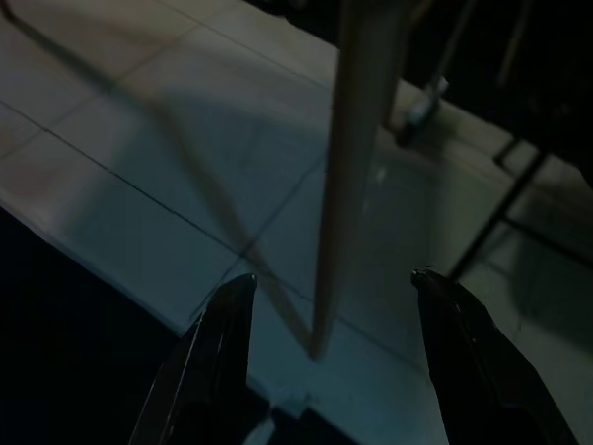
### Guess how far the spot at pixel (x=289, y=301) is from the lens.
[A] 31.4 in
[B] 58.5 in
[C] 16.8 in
A

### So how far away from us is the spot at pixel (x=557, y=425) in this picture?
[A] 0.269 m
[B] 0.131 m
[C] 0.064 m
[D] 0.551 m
C

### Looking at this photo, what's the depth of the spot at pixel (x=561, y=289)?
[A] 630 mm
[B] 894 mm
B

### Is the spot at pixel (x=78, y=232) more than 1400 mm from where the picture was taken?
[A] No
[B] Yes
A

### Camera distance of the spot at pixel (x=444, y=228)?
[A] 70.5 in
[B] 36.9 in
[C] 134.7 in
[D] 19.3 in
B

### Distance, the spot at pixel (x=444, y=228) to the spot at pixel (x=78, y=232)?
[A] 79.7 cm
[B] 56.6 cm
A

